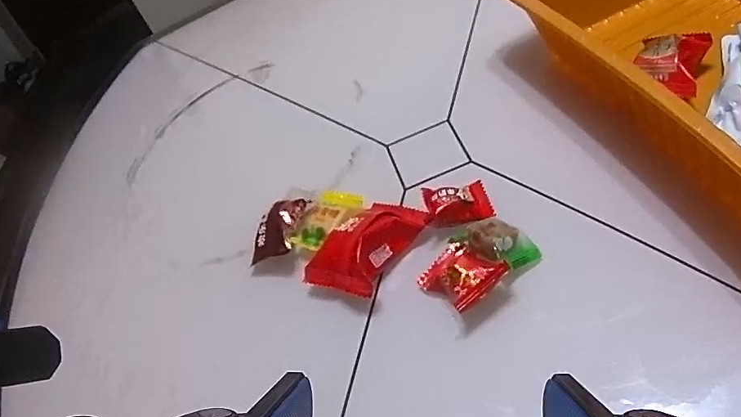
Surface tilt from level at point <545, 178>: 0 degrees
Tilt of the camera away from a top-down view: 44 degrees
